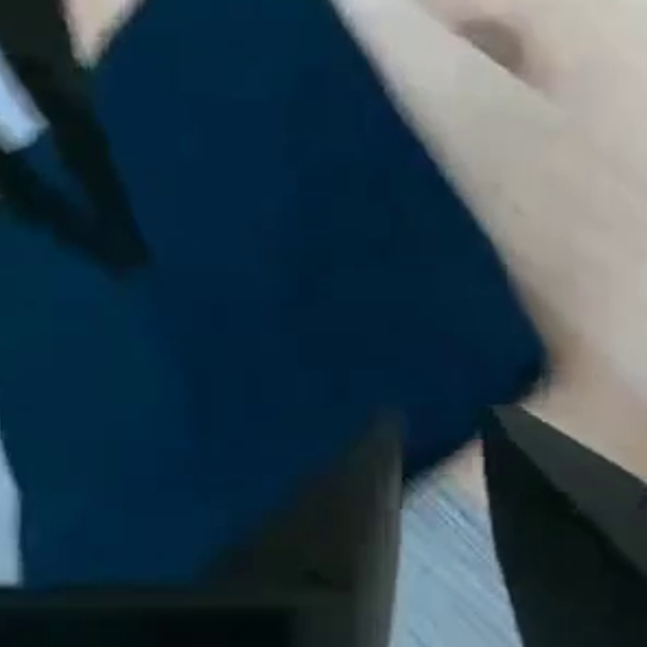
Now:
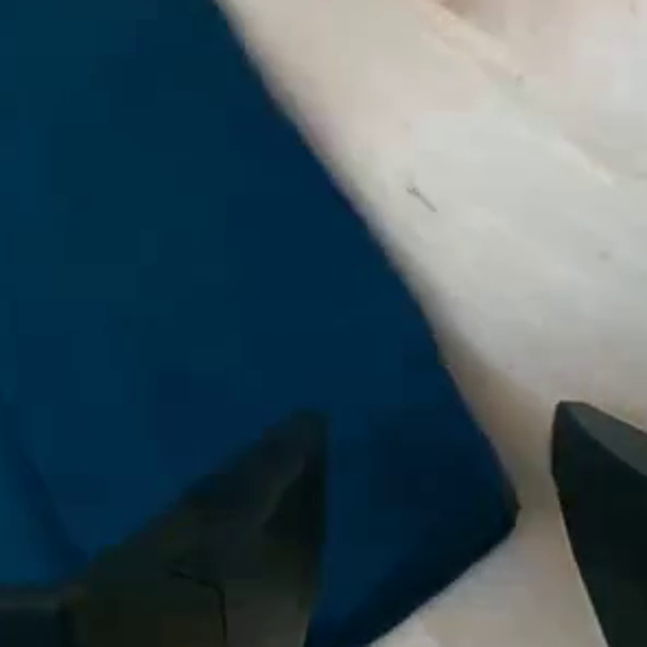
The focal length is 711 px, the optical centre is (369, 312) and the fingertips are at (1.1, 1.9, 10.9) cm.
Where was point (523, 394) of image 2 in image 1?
[558, 306]
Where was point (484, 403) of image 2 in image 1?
[533, 312]
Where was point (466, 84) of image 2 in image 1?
[538, 132]
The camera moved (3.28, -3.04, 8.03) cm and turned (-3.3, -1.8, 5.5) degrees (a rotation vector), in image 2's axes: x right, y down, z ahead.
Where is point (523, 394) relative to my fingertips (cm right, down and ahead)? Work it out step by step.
Match in image 1: (558, 306)
Lens distortion: small
Corrected for the turn = (558, 306) rotated by (3.3, 1.8, -5.5) degrees = (579, 245)
Disparity in y = 245 - 394 = -149 px
Pixels from centre = 245 - 312 = -67 px
Depth = (focal length * move down - pixels from centre * move ahead) / disparity = (711 * (-3.04) - (-67) * 8.03) / (-149) = (-2161.44 - (-538.01)) / (-149) = -1623.43 / (-149) = 10.9 cm
Right of the camera = (x - centre x) * depth / focal length = (523 - 369) * 10.9 / 711 = 2.4 cm
Down from the camera = (y - centre y) * depth / focal length = (394 - 312) * 10.9 / 711 = 1.3 cm
From the fingertips = (right, down, depth) - fingertips = (2.4, 1.3, 10.9) - (1.1, 1.9, 10.9) = (1.3, -0.6, 0.0) cm
If I closed now, would that point be between the fingertips? yes
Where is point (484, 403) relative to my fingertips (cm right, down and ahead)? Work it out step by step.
Match in image 1: (533, 312)
Lens distortion: small
Corrected for the turn = (533, 312) rotated by (3.3, 1.8, -5.5) degrees = (554, 254)
Disparity in y = 254 - 403 = -149 px
Pixels from centre = 254 - 312 = -58 px
Depth = (focal length * move down - pixels from centre * move ahead) / disparity = (711 * (-3.04) - (-58) * 8.03) / (-149) = (-2161.44 - (-465.74)) / (-149) = -1695.7 / (-149) = 11.4 cm
Right of the camera = (x - centre x) * depth / focal length = (484 - 369) * 11.4 / 711 = 1.8 cm
Down from the camera = (y - centre y) * depth / focal length = (403 - 312) * 11.4 / 711 = 1.5 cm
From the fingertips = (right, down, depth) - fingertips = (1.8, 1.5, 11.4) - (1.1, 1.9, 10.9) = (0.7, -0.4, 0.5) cm
If I closed now, would that point be between the fingertips? maybe
